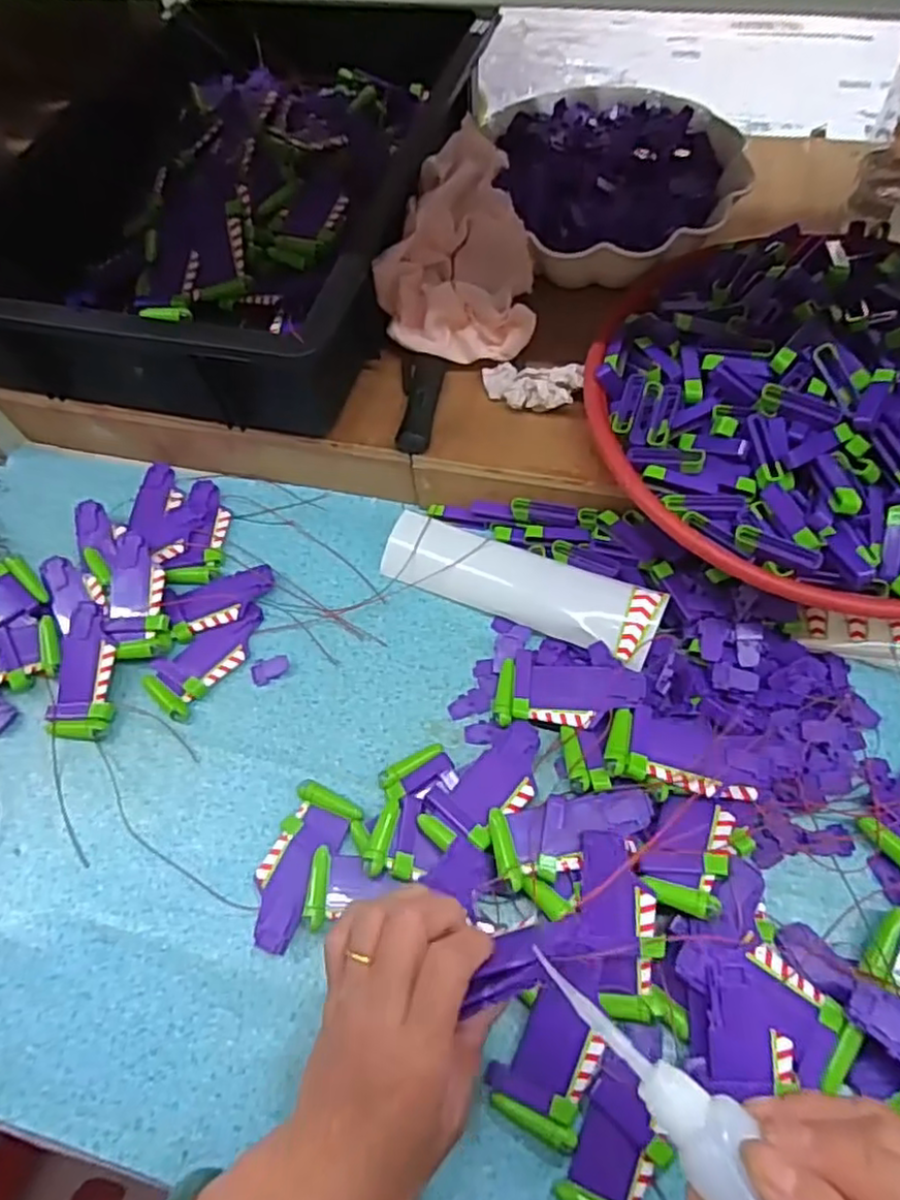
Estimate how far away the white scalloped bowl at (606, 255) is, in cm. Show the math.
Edge pixels: (491, 138), (746, 138)
Actual size ≈ 20.0 cm
Size in the image = 746 - 491 = 255 px
Focal length ≈ 680 px
Depth = focal length · actual size / size in the image = 680 · 20.0 / 255 = 53.3 cm
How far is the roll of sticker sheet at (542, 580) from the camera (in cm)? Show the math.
Edge pixels: (389, 534), (656, 634)
Actual size ≈ 19.4 cm
Size in the image = √((656 - 389)² + (634 - 534)²) = 285 px
Depth = focal length · actual size / size in the image = 680 · 19.4 / 285 = 46.3 cm
